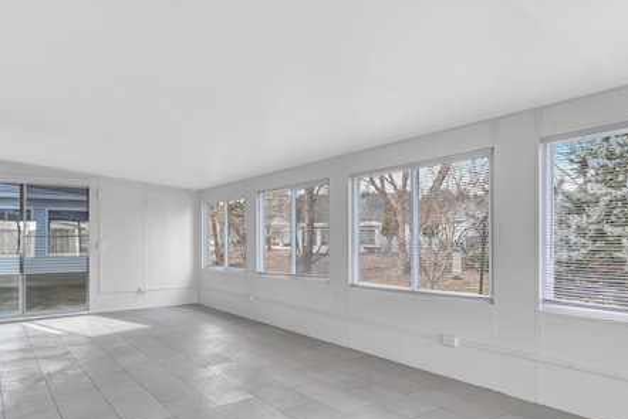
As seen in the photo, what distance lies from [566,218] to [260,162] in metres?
3.49

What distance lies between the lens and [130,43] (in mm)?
2432

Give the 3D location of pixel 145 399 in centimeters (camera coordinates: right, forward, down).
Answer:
(-132, 312, 149)

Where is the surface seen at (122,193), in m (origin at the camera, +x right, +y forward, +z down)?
(-3.35, 7.24, -0.26)

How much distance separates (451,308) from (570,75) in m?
2.02

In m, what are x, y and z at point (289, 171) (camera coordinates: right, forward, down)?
(-0.36, 5.93, -0.52)

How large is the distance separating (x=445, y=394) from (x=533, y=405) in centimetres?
62

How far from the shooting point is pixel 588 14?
7.00 ft

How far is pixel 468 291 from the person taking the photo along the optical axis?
12.6ft

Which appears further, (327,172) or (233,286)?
(233,286)

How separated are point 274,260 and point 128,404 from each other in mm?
3424

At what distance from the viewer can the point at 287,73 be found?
2.82 metres

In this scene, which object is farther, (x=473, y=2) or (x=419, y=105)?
(x=419, y=105)

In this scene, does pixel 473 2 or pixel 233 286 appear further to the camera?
pixel 233 286

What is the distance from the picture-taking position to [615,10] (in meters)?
2.10

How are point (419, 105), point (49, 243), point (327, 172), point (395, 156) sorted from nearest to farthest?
point (419, 105), point (395, 156), point (327, 172), point (49, 243)

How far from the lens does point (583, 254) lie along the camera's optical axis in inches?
125

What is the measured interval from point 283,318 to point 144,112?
134 inches

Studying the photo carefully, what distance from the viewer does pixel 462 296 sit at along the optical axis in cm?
385

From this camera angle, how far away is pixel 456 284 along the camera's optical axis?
395 cm

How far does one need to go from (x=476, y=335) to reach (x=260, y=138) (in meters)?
2.74

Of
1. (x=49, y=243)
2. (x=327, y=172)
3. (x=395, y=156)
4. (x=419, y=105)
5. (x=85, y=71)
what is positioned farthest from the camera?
(x=49, y=243)

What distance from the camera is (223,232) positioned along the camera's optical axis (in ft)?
24.8
